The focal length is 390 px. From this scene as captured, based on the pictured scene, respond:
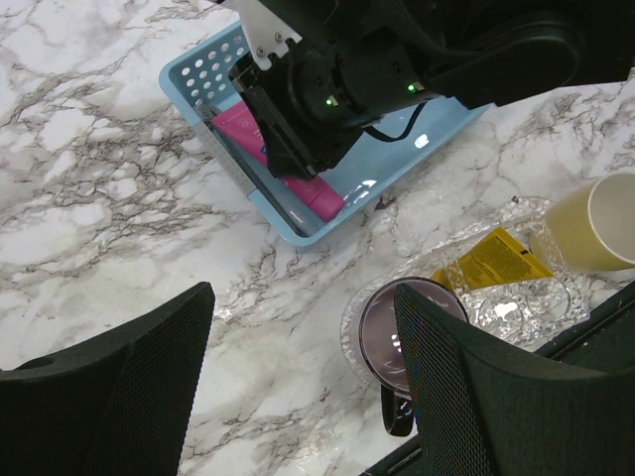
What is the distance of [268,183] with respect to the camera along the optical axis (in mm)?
404

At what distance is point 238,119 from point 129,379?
0.33m

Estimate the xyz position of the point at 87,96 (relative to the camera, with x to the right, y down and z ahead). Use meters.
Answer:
(-0.257, -0.161, 0.424)

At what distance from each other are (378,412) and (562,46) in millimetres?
328

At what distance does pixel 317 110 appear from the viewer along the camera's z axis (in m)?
0.26

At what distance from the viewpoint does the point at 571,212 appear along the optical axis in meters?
0.33

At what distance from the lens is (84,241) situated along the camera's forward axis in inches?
15.23

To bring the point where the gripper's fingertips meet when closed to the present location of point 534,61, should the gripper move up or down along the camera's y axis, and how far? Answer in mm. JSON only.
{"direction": "up", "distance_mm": 88}

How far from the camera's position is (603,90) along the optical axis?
1.542 ft

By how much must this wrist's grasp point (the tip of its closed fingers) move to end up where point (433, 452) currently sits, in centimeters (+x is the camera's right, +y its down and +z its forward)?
(3.6, 3.6, -4.8)

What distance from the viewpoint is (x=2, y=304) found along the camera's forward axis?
1.207ft

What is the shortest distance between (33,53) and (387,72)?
1.457ft

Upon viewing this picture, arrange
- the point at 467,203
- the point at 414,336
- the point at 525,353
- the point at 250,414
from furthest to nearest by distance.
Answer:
the point at 467,203 > the point at 250,414 > the point at 414,336 > the point at 525,353

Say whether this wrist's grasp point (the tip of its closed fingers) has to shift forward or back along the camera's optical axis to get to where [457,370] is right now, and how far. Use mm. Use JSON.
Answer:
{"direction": "back", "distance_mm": 67}

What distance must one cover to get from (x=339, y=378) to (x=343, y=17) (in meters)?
0.30

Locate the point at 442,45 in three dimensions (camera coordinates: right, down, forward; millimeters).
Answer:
(53, -86, 168)

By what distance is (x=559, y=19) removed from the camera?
0.14 metres

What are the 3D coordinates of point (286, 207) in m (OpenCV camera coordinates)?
(-0.036, -0.036, 0.401)

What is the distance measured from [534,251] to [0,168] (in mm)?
559

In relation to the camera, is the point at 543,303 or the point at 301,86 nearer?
the point at 301,86

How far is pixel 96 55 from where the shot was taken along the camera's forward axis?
0.44 meters

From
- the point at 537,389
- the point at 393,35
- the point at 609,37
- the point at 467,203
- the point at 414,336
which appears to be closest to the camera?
the point at 537,389

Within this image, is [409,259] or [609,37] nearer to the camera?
[609,37]

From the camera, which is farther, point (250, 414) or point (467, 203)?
point (467, 203)

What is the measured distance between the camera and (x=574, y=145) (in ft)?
1.48

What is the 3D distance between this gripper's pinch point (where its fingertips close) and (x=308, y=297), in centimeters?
24.2

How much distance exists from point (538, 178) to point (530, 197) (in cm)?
2.6
